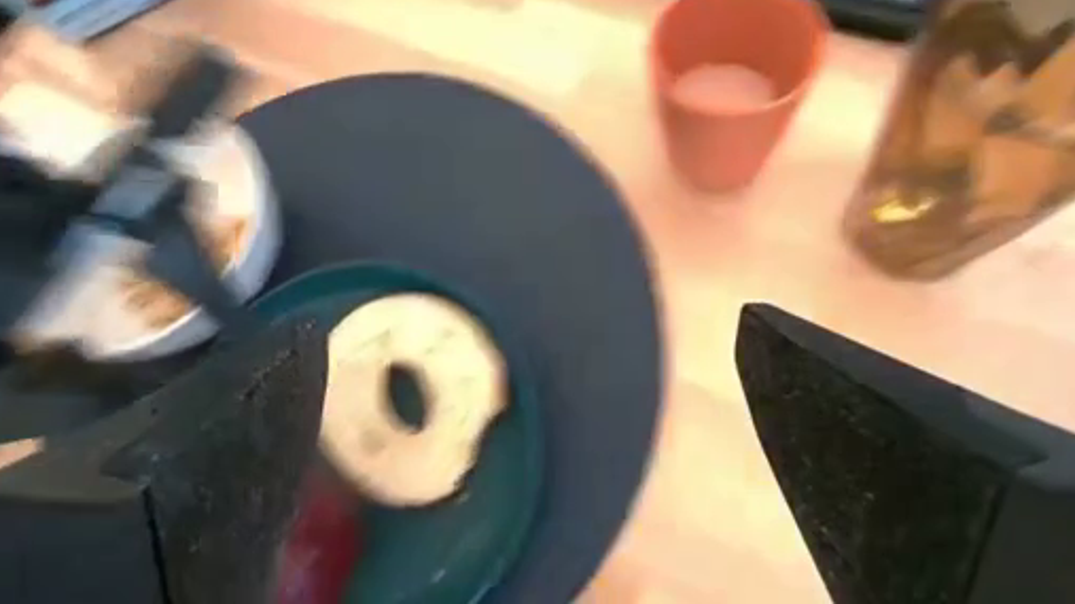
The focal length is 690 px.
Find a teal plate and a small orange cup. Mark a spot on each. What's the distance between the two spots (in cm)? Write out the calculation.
Teal plate: pixel (442, 549), depth: about 34.3 cm
Small orange cup: pixel (743, 22), depth: about 35.0 cm
Gap across the image: about 30.7 cm
Depth gap = 35.0 - 34.3 = 0.7 cm
Total distance = sqrt(gap across the image^2 + depth gap^2) = sqrt(30.7^2 + 0.7^2) = 30.7 cm
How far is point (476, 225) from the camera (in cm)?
42.4
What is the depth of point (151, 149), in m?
0.21
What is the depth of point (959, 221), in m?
0.29
